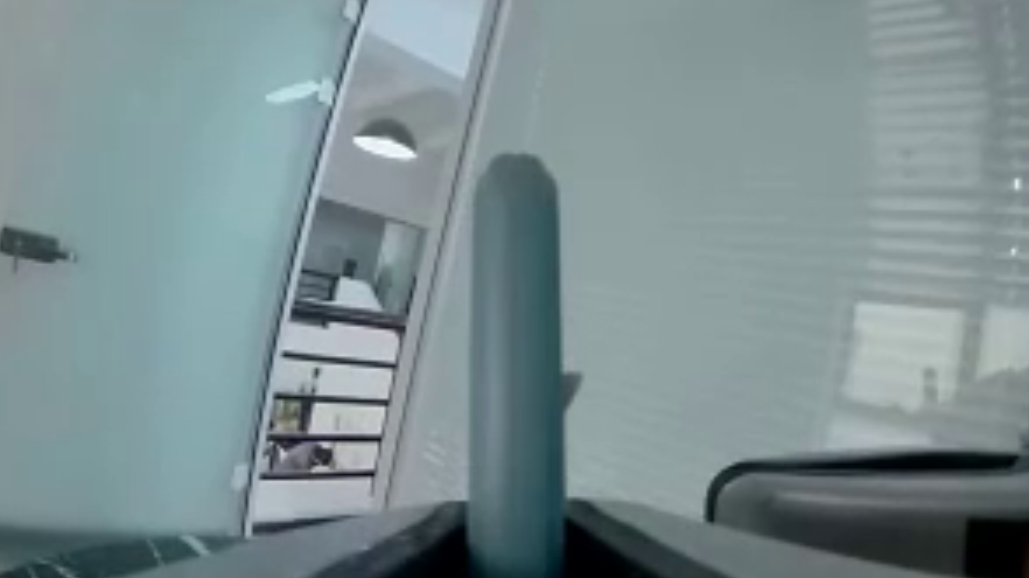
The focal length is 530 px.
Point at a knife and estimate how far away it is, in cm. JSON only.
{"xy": [509, 404], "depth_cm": 9.6}
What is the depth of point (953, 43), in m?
0.513
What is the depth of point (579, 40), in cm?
97.0
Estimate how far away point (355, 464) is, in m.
2.460
